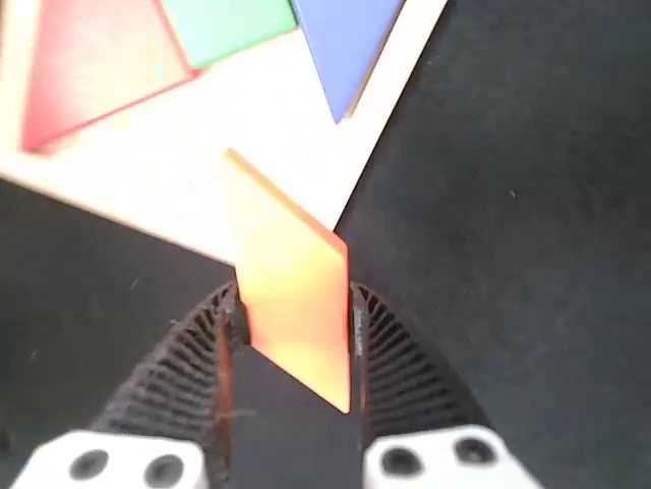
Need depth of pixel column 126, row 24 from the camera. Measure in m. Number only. 0.142
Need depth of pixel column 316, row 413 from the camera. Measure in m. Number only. 0.222
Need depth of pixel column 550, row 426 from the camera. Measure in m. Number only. 0.222
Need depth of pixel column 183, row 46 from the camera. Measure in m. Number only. 0.144
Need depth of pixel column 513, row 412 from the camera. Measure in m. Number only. 0.218
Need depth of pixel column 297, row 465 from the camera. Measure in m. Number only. 0.240
